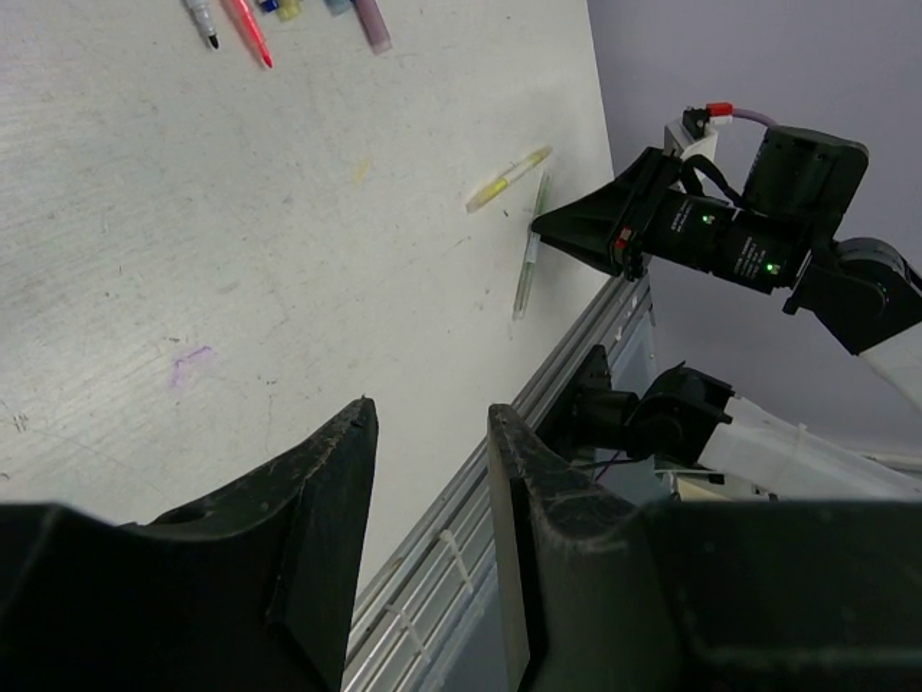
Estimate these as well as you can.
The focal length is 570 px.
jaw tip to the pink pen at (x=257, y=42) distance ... 0.23 meters
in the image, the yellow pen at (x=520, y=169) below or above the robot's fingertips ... above
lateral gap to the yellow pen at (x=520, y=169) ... 0.07 meters right
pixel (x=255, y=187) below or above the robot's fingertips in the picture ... above
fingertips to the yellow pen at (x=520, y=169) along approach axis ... 0.36 meters
